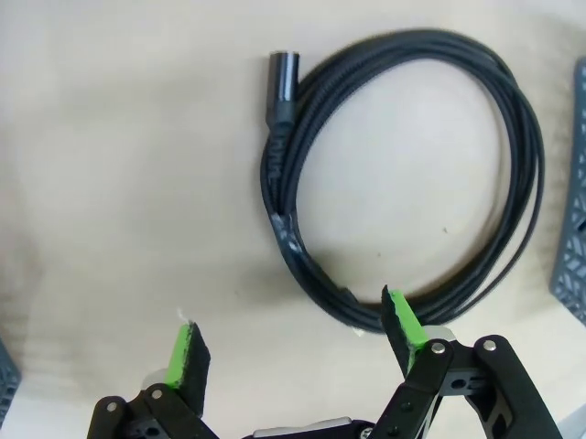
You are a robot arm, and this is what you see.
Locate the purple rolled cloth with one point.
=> Not visible.
Point to the coil.
=> column 403, row 175
